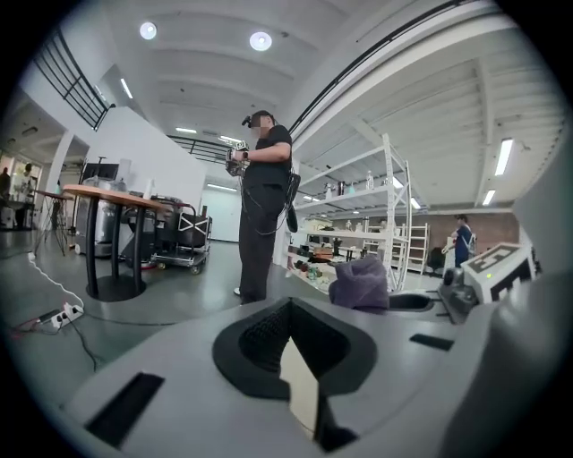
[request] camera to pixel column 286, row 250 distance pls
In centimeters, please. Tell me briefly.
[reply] The distance between the lens and pixel column 286, row 250 is 265.1 centimeters.
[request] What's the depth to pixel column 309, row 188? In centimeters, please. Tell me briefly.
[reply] The distance between the lens and pixel column 309, row 188 is 244.8 centimeters.
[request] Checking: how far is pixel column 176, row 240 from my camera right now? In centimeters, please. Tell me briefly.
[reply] The distance between the lens and pixel column 176, row 240 is 129.8 centimeters.
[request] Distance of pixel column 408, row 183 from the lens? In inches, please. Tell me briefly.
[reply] Pixel column 408, row 183 lies at roughly 48.3 inches from the camera.
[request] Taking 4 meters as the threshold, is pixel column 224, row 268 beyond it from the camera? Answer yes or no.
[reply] No
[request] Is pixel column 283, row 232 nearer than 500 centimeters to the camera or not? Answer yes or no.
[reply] Yes
